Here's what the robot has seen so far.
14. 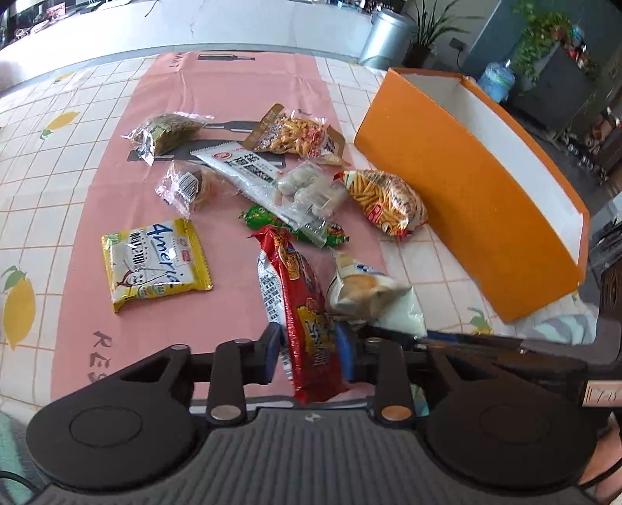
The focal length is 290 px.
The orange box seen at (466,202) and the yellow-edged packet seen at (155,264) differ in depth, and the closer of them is the yellow-edged packet.
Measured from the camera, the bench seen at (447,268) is 29.1 cm away.
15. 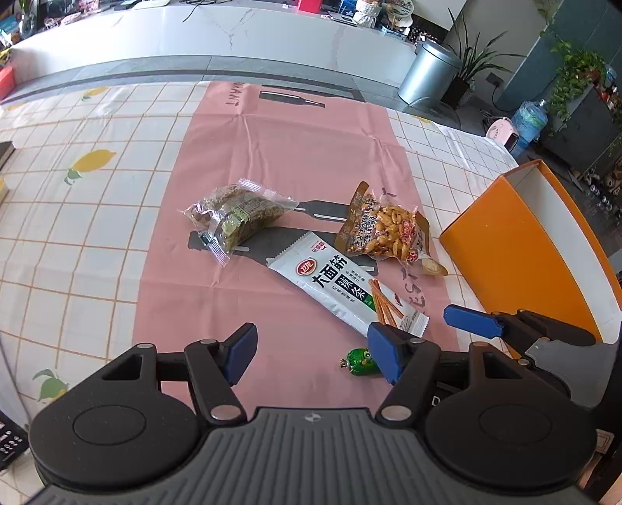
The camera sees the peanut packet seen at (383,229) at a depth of 27.2 cm.
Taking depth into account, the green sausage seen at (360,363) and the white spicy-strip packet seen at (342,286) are 6.4 cm apart.
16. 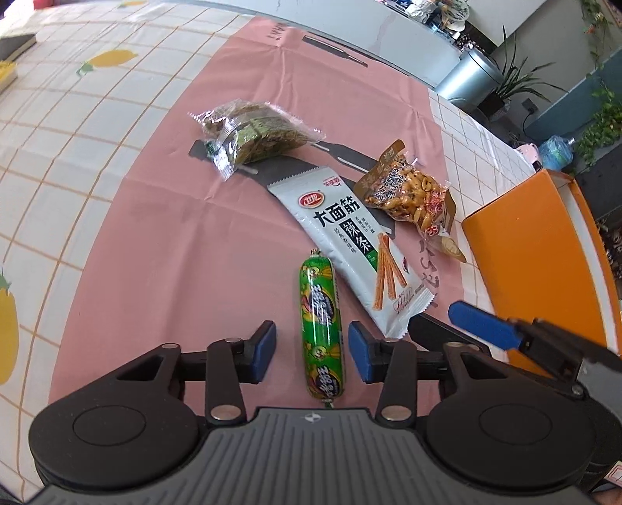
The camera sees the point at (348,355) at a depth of 17.7 cm.
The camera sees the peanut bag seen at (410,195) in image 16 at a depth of 23.0 cm.
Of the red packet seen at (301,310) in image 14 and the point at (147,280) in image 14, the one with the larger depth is the point at (147,280) in image 14.
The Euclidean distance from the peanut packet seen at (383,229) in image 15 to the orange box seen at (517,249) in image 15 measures 13.9 cm.
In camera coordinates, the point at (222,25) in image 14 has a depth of 112.4 cm.
